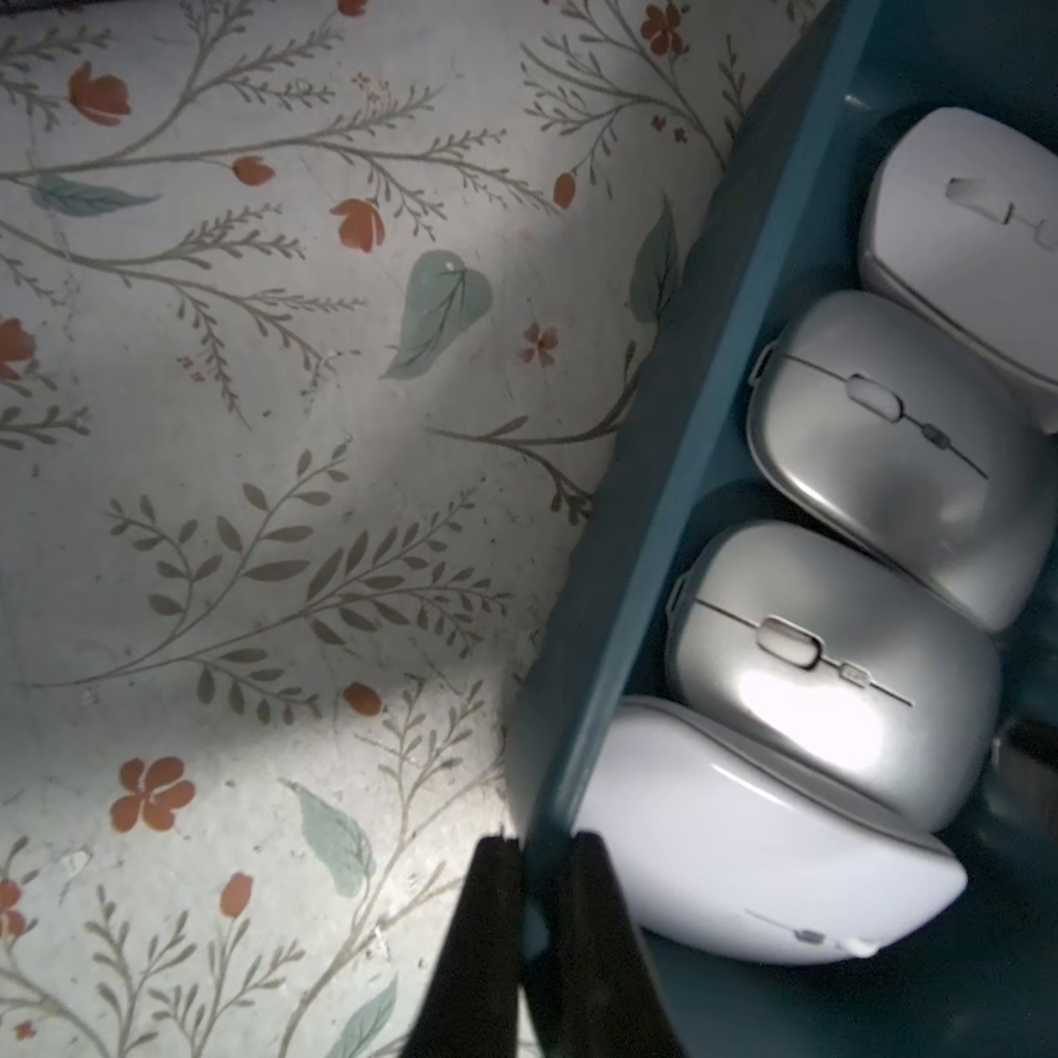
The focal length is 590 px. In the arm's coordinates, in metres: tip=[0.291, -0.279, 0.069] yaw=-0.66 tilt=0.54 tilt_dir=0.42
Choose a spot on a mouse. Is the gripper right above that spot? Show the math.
Mouse: pixel (894, 438)
Going straight down, the gripper lands at: (470, 744)
Gap right in the picture: about 0.089 m
Gap up in the picture: about 0.069 m
Picture right, in the arm's axes = (cos(yaw), sin(yaw)) = (cos(-0.66), sin(-0.66)) = (0.790, -0.613)
Picture up, in the arm's axes = (-sin(yaw), cos(yaw)) = (0.613, 0.790)
Move = gap right * picture right + gap up * picture up = 0.089 * (0.790, -0.613) + 0.069 * (0.613, 0.790) = (0.113, 0.000) m
Target = tip + move = (0.291, -0.279) + (0.113, 0.000) = (0.404, -0.279) m
Length of the move = sqrt(0.113^2 + 0.000^2) = 0.113 m
Lined up (within 0.02 m)? 0.113 >= 0.02, so no
